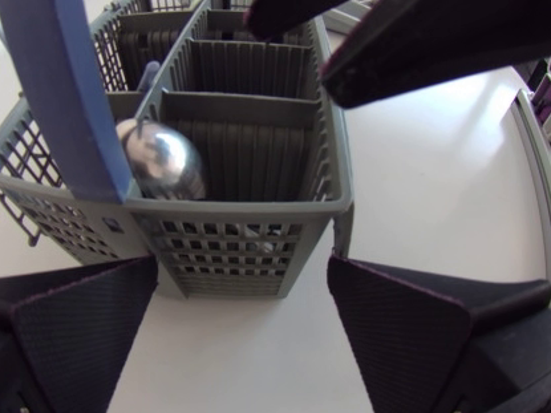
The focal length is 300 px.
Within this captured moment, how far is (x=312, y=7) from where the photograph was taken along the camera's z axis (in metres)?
0.09

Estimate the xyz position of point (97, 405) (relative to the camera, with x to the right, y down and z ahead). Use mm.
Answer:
(-42, 52, 53)

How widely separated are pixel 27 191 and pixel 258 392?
0.518ft

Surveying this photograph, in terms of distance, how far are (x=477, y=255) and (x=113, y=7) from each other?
13.89 inches

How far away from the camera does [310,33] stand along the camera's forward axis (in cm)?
15.8

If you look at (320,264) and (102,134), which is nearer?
(102,134)

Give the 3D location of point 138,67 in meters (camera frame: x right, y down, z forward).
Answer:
(-0.103, -0.106, 0.195)

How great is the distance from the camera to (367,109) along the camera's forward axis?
0.970 feet

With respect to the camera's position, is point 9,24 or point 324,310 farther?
point 324,310

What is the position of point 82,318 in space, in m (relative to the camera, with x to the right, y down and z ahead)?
(-0.041, 0.026, 0.053)

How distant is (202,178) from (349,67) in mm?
79

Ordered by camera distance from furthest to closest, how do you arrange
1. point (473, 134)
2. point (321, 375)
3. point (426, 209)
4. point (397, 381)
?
point (473, 134)
point (426, 209)
point (321, 375)
point (397, 381)

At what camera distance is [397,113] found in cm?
29.9

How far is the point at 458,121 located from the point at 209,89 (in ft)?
0.99

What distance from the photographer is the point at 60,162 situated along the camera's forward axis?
66 millimetres

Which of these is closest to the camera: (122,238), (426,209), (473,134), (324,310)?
(122,238)

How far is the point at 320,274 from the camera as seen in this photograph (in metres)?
0.20

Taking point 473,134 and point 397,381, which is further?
point 473,134

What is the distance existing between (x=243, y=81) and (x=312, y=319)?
0.15 m

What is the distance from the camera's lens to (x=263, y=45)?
15.2cm

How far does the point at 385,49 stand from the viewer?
0.149 ft

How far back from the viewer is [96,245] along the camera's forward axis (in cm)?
11.3
